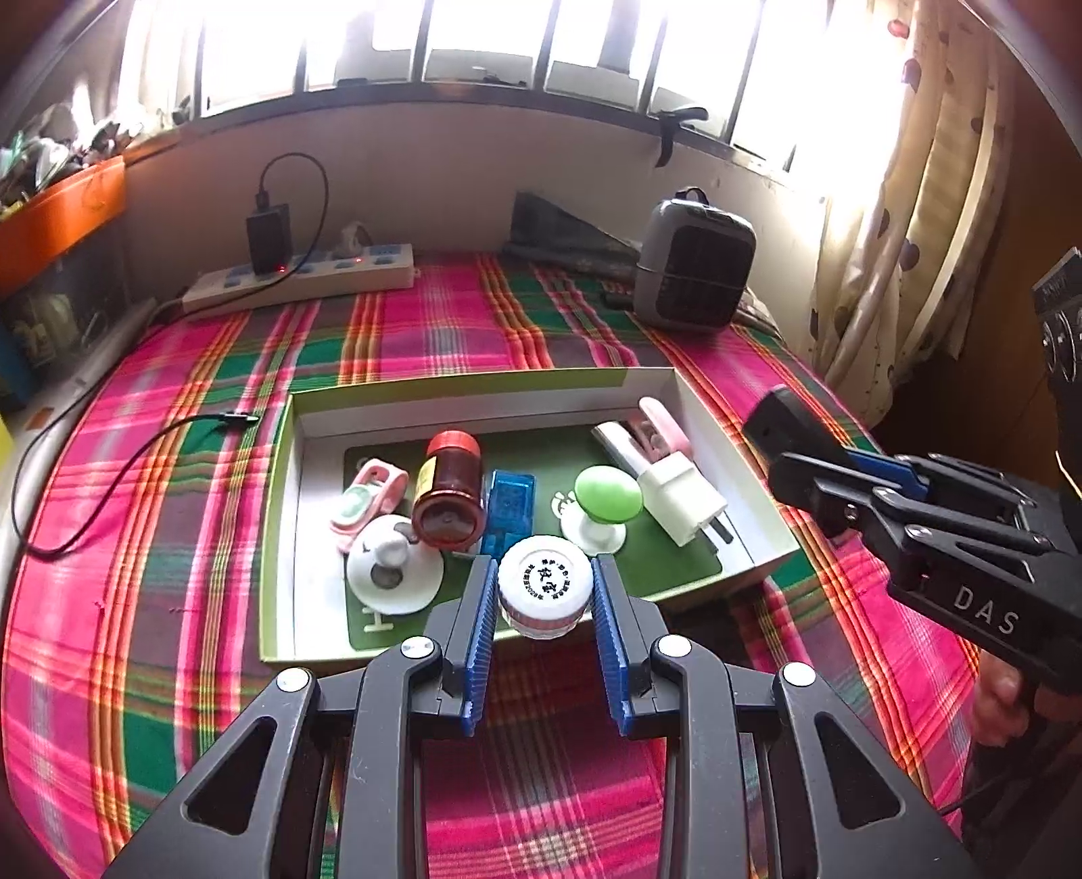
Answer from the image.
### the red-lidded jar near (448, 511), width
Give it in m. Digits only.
0.028

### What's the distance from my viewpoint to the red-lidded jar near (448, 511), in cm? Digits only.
16.5

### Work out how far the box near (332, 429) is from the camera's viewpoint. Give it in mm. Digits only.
221

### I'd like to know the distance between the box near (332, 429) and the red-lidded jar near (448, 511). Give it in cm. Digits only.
10.8

